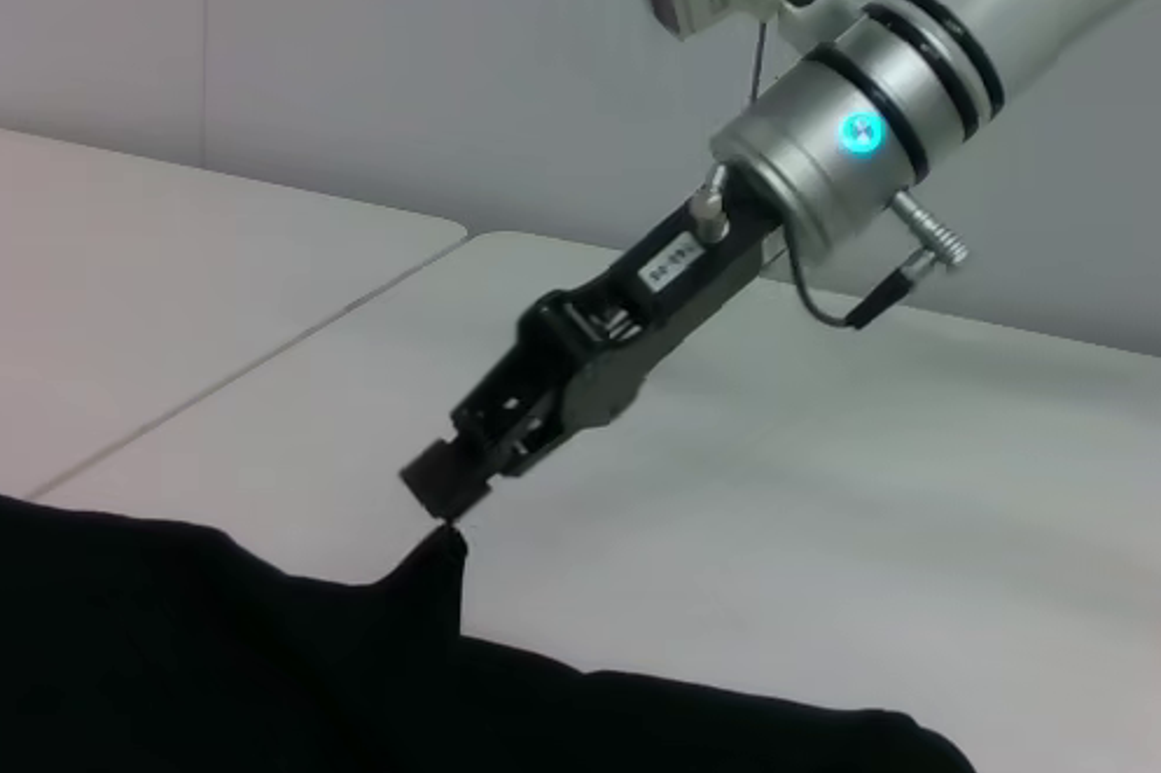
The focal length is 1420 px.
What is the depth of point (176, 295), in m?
0.744
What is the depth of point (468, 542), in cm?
53.7
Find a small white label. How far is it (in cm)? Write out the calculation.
Position in the image: (680, 253)
Edge pixels: (648, 283), (695, 241)
Apparent span = √((695 − 648)² + (283 − 241)²) = 63 px
Real span ≈ 2.1 cm
Depth = focal length × real span / apparent span = 1420 × 2.1 / 63 = 47.3 cm
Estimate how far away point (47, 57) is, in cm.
97.8
